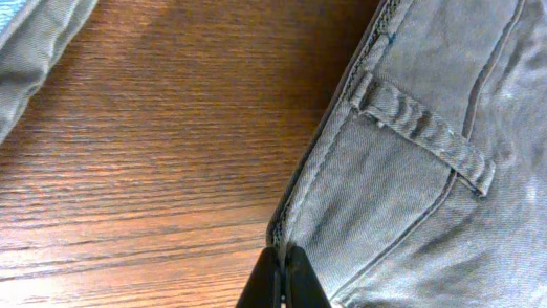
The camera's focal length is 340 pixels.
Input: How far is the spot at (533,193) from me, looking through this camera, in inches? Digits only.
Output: 6.9
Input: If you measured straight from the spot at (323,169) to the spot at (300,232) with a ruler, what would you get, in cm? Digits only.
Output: 2.7
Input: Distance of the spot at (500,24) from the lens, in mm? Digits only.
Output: 147
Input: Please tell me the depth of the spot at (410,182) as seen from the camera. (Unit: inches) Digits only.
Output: 5.9
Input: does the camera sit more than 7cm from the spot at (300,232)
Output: Yes
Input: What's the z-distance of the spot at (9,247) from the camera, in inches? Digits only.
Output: 5.0
